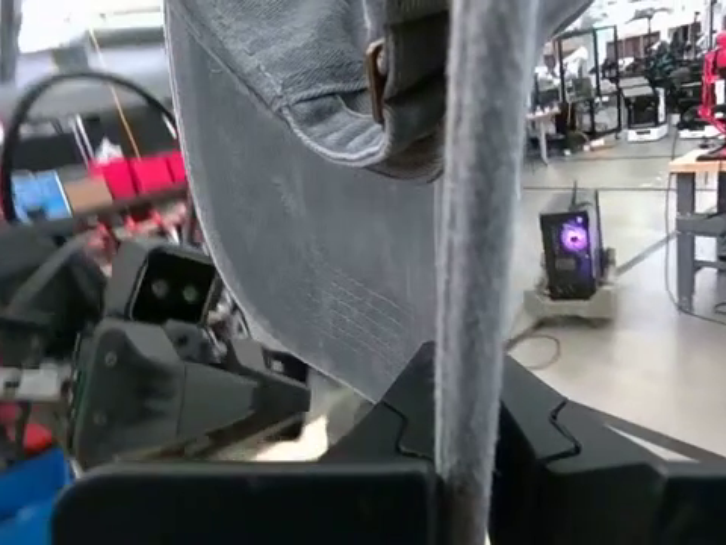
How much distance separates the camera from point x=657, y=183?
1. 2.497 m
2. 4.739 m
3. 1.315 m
2. 4.739 m

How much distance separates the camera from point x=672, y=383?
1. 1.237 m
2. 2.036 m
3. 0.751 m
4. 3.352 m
2. 2.036 m

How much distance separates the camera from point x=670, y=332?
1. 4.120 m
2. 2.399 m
2. 2.399 m

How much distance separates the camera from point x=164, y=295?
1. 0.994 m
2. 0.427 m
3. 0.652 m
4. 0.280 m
4. 0.280 m

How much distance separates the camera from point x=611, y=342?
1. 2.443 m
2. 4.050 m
1. 2.443 m

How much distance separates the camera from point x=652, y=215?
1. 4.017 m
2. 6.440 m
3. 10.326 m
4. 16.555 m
1. 4.017 m

